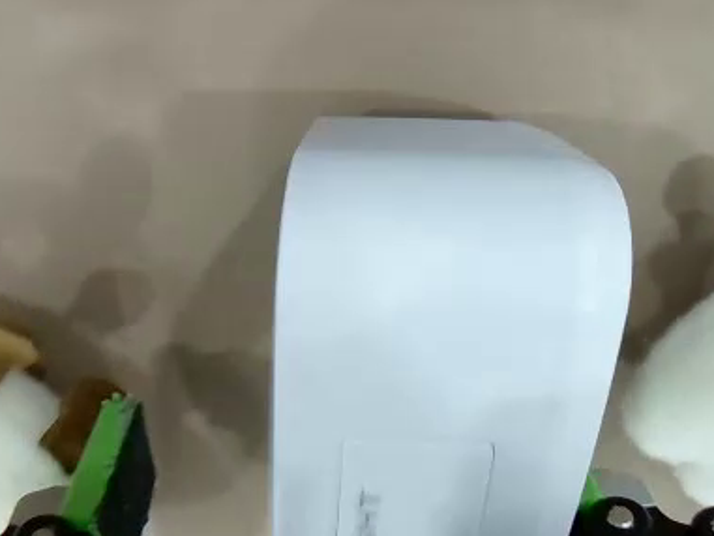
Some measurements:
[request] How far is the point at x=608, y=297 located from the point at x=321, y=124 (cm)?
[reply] 6.2cm
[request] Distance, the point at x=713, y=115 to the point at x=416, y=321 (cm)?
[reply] 10.8cm
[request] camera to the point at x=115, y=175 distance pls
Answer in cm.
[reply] 15.0cm
